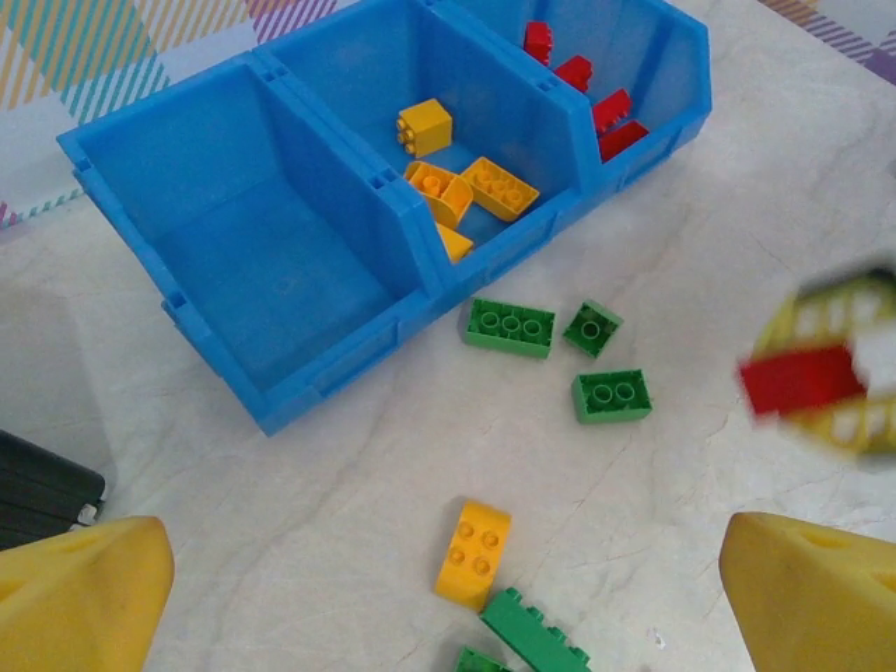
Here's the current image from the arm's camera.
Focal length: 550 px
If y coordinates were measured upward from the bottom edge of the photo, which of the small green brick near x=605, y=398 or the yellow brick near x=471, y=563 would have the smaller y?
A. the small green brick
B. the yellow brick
B

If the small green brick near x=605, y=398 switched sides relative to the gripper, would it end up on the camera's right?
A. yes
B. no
B

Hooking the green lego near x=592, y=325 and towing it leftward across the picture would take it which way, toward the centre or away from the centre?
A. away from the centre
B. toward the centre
B

